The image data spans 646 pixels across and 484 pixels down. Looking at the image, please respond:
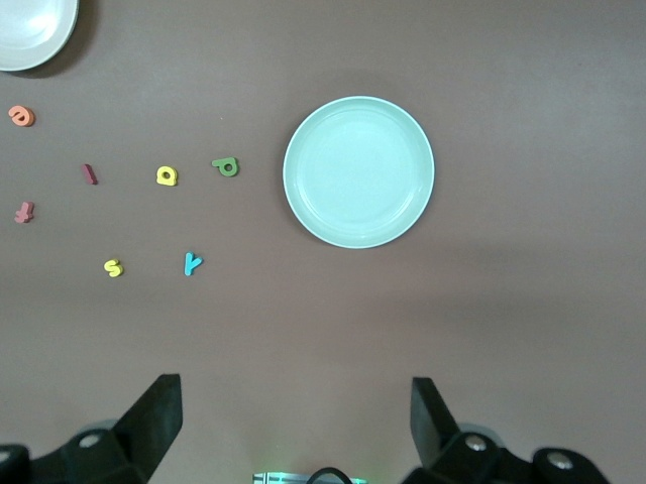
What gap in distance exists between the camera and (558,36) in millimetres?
494

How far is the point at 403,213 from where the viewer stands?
53.9 centimetres

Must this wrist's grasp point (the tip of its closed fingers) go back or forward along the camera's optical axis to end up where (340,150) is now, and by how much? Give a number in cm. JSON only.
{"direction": "forward", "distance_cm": 36.3}

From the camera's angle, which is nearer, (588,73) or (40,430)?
(588,73)

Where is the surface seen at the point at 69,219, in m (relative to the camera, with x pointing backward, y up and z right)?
(-0.559, 0.035, -0.370)

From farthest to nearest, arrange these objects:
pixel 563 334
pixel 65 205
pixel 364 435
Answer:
pixel 364 435 → pixel 563 334 → pixel 65 205

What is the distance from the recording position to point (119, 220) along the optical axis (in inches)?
21.98

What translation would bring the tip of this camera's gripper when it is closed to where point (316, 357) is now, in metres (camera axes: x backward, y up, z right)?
(-0.443, -0.118, -0.003)

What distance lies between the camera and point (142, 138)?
20.84 inches

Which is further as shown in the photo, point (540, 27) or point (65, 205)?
point (65, 205)

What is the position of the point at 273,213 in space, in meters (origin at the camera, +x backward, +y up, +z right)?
(-0.553, 0.043, -0.074)

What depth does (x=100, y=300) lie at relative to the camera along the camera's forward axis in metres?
0.590

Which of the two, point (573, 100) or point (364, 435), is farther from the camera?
point (364, 435)

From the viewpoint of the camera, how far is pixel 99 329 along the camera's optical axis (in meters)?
0.602

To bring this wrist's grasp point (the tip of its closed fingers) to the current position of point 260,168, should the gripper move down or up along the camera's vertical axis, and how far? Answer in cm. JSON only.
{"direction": "up", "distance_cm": 16.3}

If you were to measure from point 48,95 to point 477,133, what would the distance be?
578 millimetres

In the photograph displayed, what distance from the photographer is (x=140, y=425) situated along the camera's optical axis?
4.58 inches

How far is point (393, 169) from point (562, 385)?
0.439 metres

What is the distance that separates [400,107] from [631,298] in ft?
1.472

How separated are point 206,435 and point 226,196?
40.3 cm

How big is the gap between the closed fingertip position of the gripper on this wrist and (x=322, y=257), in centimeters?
40.6

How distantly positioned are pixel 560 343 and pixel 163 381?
24.72 inches

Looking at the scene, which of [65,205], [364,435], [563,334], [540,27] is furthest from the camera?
[364,435]

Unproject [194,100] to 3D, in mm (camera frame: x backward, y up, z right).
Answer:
(-517, 191, -175)

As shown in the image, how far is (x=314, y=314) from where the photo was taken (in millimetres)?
590

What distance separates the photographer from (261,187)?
54.4 centimetres

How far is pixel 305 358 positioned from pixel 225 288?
6.46 inches
